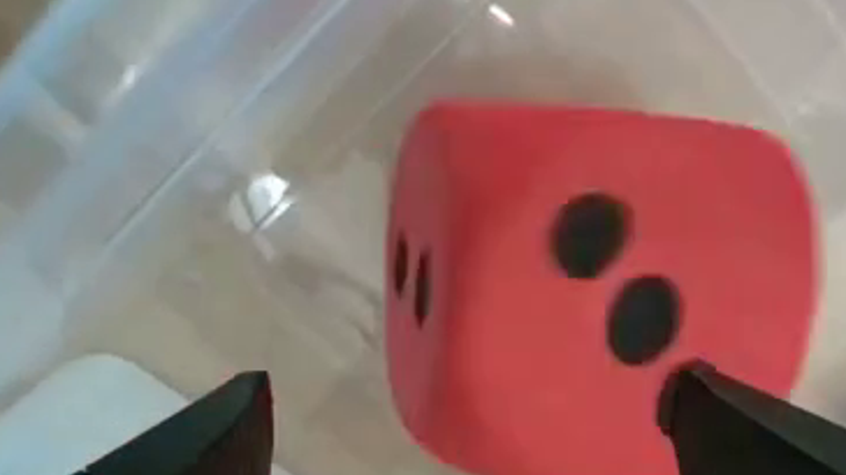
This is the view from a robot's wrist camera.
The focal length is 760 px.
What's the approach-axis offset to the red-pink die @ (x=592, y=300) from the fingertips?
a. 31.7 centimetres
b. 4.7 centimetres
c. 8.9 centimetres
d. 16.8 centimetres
b
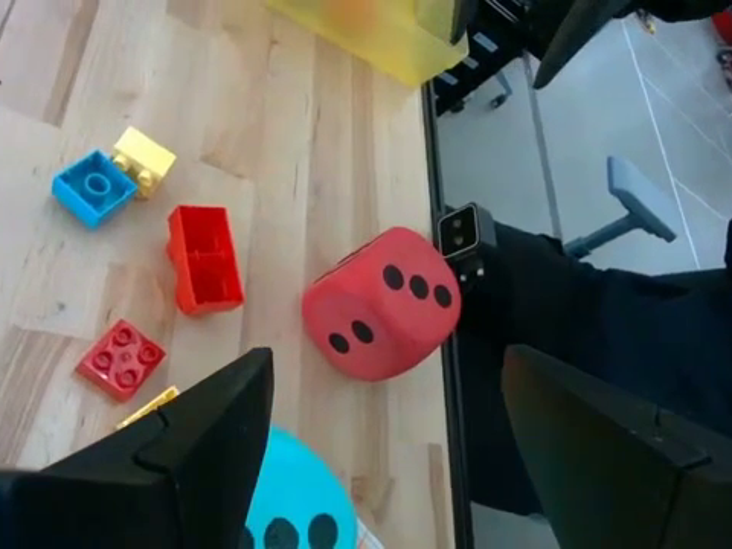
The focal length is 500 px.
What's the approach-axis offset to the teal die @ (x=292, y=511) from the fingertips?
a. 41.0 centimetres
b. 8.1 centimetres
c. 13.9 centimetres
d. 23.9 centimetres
b
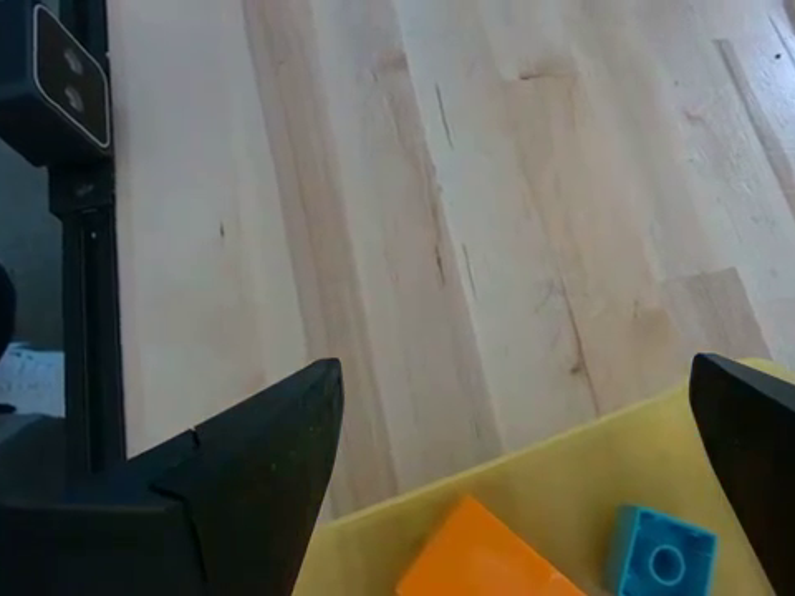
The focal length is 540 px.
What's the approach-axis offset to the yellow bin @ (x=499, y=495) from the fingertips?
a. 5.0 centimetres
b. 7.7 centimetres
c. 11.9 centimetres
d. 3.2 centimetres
b
